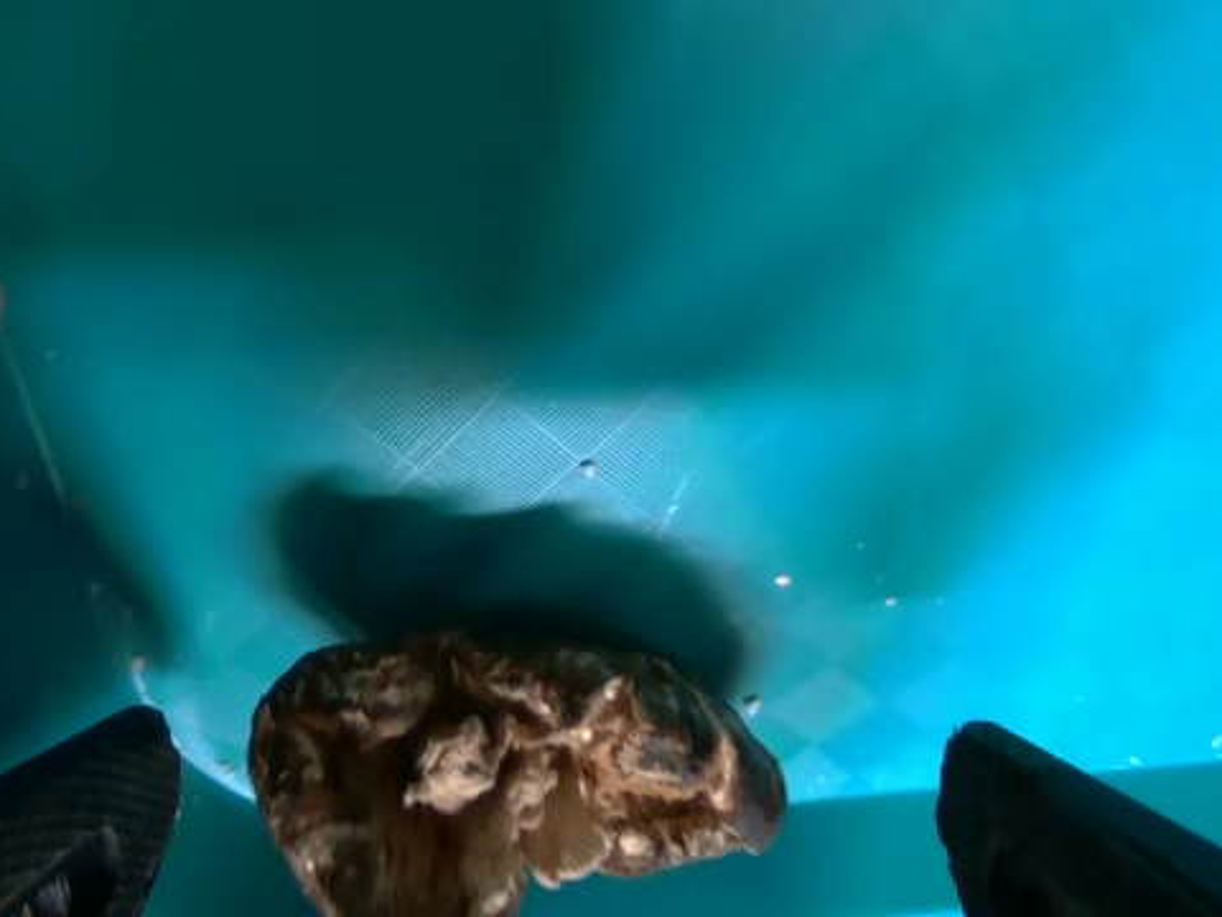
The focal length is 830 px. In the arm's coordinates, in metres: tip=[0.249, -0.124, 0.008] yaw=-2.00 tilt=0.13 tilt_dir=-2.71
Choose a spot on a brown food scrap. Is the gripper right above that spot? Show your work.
Brown food scrap: pixel (507, 762)
Where the gripper would land: (553, 752)
Gap right in the image ≈ -0.006 m
Gap up in the image ≈ 0.005 m
Image right, in the arm's axes = (cos(yaw), sin(yaw)) = (cos(-2.00), sin(-2.00)) = (-0.416, -0.909)
Image up, in the arm's axes = (-sin(yaw), cos(yaw)) = (0.909, -0.416)
Move = gap right × image right + gap up × image up = -0.006 × (-0.416, -0.909) + 0.005 × (0.909, -0.416) = (0.007, 0.003) m
New position = tip + move = (0.249, -0.124) + (0.007, 0.003) = (0.256, -0.121) m
Distance to move = √(0.007² + 0.003²) = 0.008 m
Lined up (within 0.02 m)? 0.008 < 0.02, so yes
